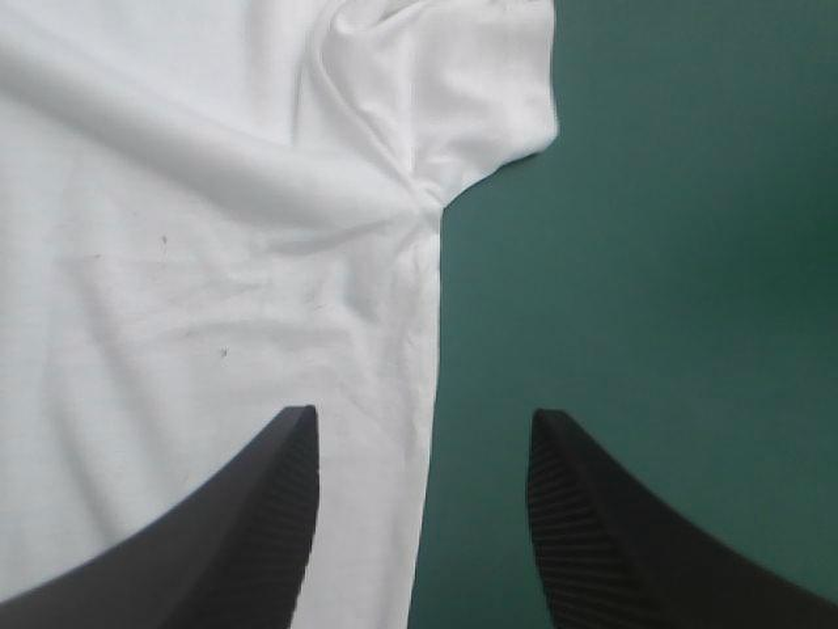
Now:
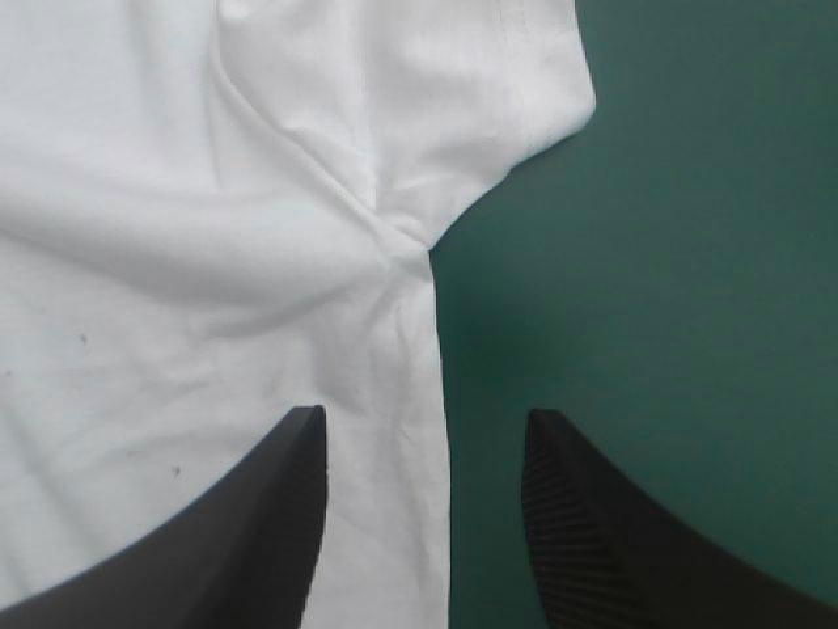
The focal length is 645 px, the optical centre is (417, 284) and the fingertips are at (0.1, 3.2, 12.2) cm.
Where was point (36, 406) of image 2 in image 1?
[114, 286]
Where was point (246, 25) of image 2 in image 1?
[348, 39]
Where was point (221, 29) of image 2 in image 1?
[332, 38]
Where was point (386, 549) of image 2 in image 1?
[382, 429]
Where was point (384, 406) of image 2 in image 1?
[396, 318]
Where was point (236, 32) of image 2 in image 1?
[344, 41]
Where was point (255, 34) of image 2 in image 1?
[353, 46]
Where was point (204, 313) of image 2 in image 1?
[267, 233]
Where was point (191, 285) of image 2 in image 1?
[261, 209]
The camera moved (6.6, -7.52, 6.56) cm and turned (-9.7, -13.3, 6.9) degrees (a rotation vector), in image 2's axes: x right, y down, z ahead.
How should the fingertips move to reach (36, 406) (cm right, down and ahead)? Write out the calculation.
Same point in image 1: (114, 286)
Lens distortion: small
Without the rotation = (114, 286) rotated by (9.7, 13.3, -6.9) degrees = (275, 205)
Shift in x = 275 - 36 = 239 px
Pixels from centre = 275 - 417 = -142 px
Depth = (focal length · move right - pixels from centre · move ahead) / shift = (645 · 6.6 - (-142) · 6.56) / 239 = (4257 - (-931.52)) / 239 = 5188.52 / 239 = 21.7 cm
Right of the camera = (x - centre x) · depth / focal length = (36 - 417) · 21.7 / 645 = -12.8 cm
Down from the camera = (y - centre y) · depth / focal length = (406 - 284) · 21.7 / 645 = 4.1 cm
From the fingertips = (right, down, depth) - fingertips = (-12.8, 4.1, 21.7) - (0.1, 3.2, 12.2) = (-12.9, 0.9, 9.5) cm
Between the fingers? no
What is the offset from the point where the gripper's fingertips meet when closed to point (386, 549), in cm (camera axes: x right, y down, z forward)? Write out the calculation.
Same point in image 1: (382, 429)
Lens distortion: small
Without the rotation = (382, 429) rotated by (9.7, 13.3, -6.9) degrees = (543, 313)
Shift in y = 313 - 549 = -236 px
Pixels from centre = 313 - 284 = 29 px
Depth = (focal length · move down - pixels from centre · move ahead) / shift = (645 · (-7.52) - 29 · 6.56) / (-236) = (-4850.4 - 190.24) / (-236) = -5040.64 / (-236) = 21.4 cm
Right of the camera = (x - centre x) · depth / focal length = (386 - 417) · 21.4 / 645 = -1.0 cm
Down from the camera = (y - centre y) · depth / focal length = (549 - 284) · 21.4 / 645 = 8.8 cm
From the fingertips = (right, down, depth) - fingertips = (-1.0, 8.8, 21.4) - (0.1, 3.2, 12.2) = (-1.1, 5.6, 9.2) cm
Between the fingers? no
